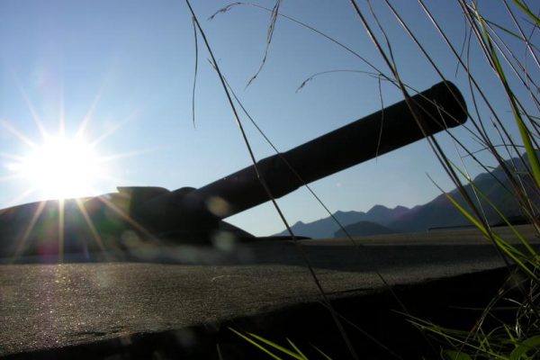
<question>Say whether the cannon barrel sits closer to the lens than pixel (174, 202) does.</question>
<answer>Yes</answer>
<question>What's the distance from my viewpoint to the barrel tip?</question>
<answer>9.8 feet</answer>
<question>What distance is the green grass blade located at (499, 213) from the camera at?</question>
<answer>5.1 feet</answer>
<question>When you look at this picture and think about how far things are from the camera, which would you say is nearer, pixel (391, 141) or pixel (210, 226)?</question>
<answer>Pixel (391, 141)</answer>
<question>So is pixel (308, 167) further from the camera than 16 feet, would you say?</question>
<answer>No</answer>
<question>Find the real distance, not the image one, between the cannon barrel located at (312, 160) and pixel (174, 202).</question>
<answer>3.6 feet</answer>
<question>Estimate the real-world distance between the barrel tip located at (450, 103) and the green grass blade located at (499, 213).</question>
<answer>5.0 feet</answer>
